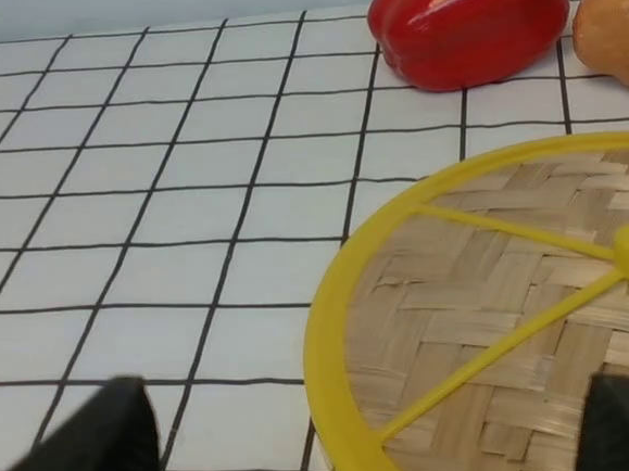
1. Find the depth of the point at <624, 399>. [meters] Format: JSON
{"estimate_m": 0.11}
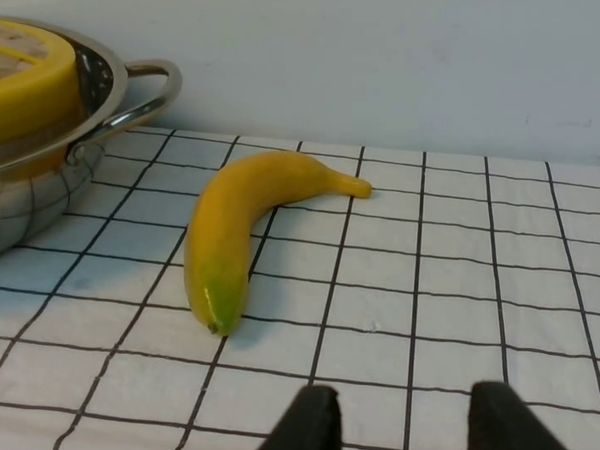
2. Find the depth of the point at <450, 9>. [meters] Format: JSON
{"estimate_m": 0.54}
